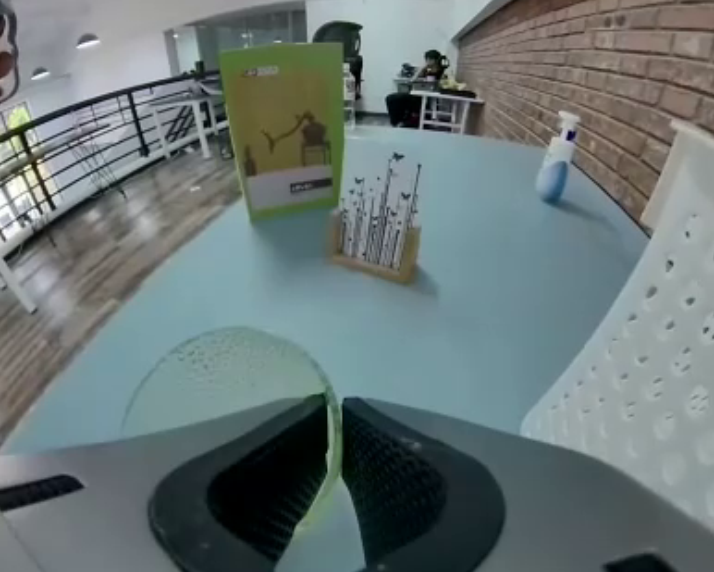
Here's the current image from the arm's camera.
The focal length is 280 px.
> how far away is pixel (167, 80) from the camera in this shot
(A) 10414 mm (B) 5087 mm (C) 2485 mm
C
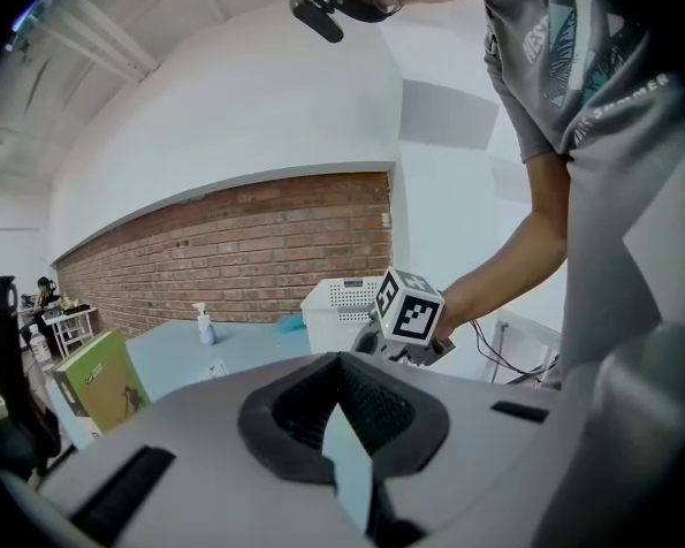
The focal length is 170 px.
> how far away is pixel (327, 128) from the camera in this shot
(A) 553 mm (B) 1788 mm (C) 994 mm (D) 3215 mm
A
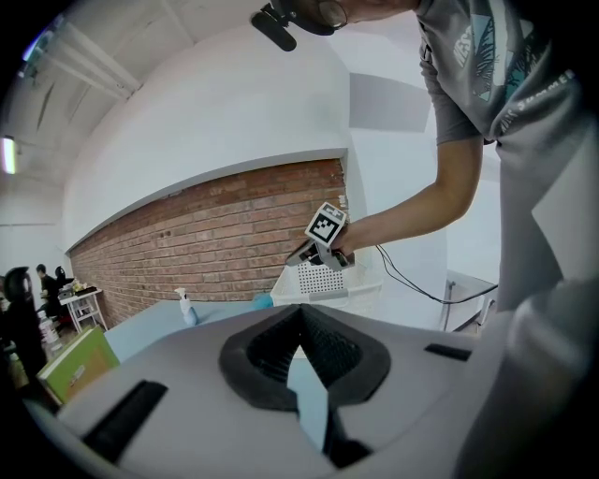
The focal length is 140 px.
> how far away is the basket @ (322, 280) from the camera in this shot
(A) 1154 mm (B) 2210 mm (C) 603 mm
C
